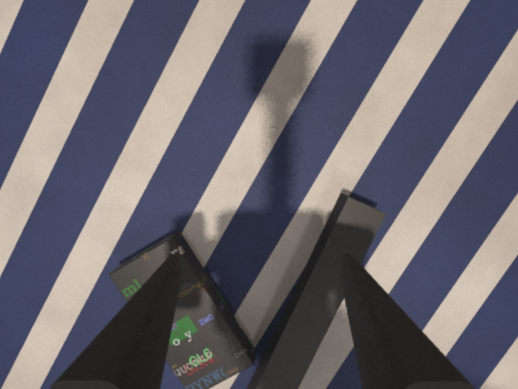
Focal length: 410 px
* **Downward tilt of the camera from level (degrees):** 83
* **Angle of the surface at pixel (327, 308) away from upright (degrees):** 90
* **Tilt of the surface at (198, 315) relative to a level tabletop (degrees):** 0
